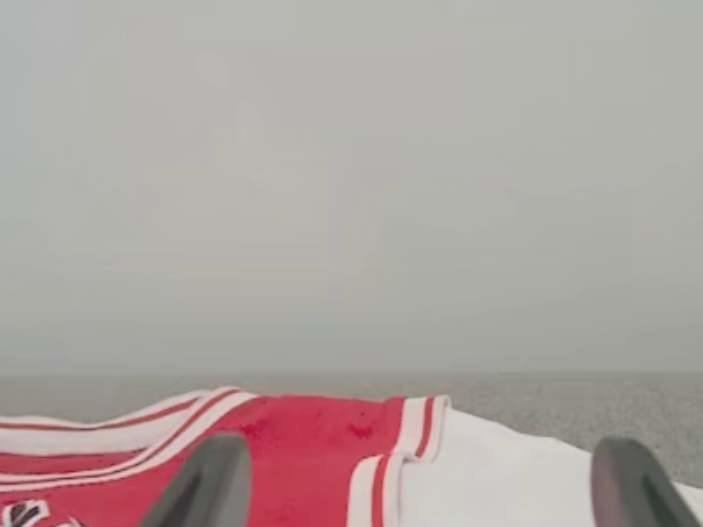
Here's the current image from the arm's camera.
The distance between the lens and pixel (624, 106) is 0.483 m.
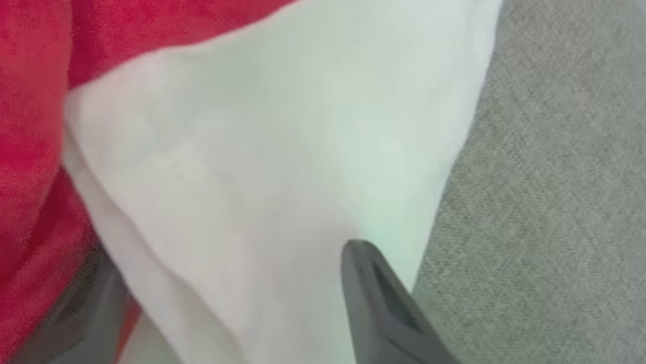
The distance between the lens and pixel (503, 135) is 0.160 m.
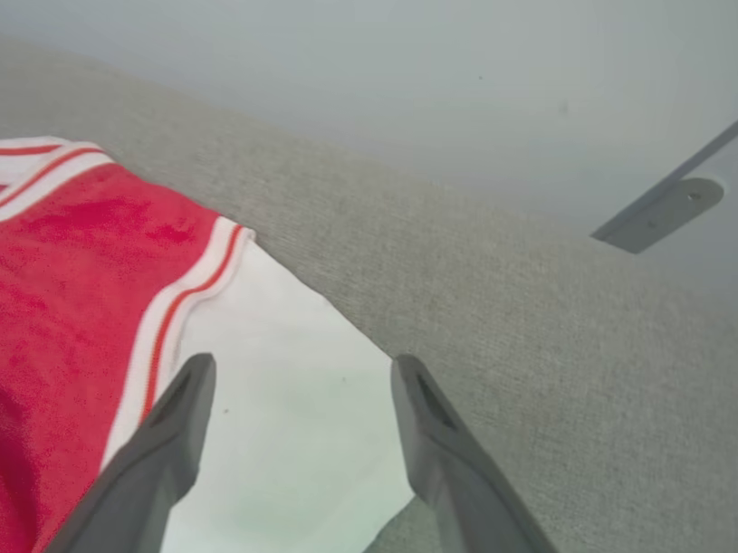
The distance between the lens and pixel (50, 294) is 0.172 m.
